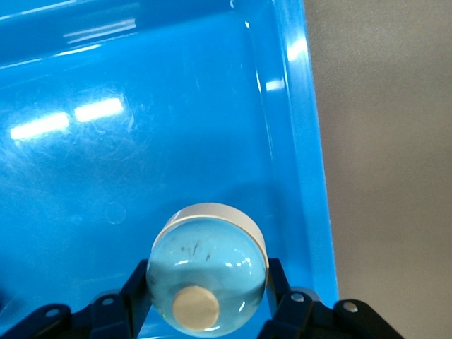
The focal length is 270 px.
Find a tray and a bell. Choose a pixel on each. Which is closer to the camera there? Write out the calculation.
Tray: at (304, 141), depth ≈ 14.5 cm
Bell: at (207, 273), depth ≈ 11.6 cm
Comparison: 11.6 < 14.5
Closer: bell
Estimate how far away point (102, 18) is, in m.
0.145
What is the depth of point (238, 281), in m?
0.118
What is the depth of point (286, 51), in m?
0.135
